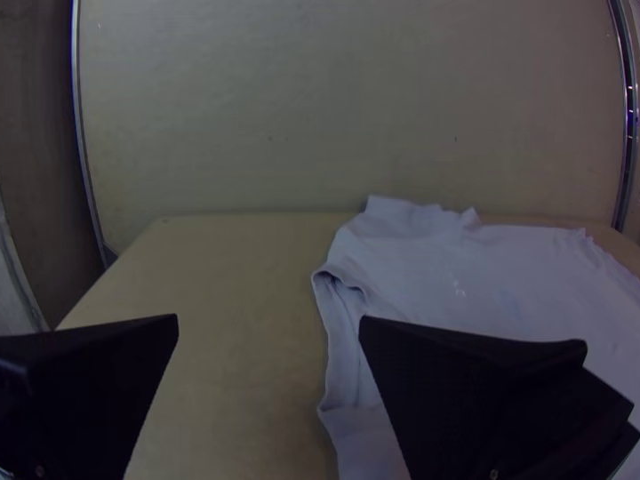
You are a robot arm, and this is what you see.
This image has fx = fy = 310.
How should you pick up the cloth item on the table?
Pinch a raised fold or edge of the fabric gently and lift it slowly so it doesn't snag.
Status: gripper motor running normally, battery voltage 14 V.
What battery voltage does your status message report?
14 V
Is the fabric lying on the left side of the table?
No, the fabric is on the right side of the table, and the left side is bare.
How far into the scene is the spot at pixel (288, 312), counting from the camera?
0.284 m
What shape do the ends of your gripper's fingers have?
Angular and wedge-like
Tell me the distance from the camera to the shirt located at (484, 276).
0.346 m
